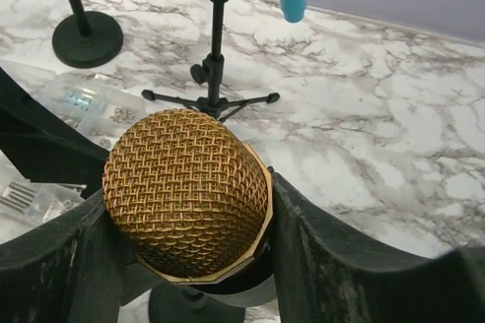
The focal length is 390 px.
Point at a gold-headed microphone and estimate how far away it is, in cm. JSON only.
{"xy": [188, 193], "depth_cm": 10.9}
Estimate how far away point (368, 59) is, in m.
0.628
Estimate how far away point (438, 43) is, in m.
0.652
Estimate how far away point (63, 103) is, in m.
0.556
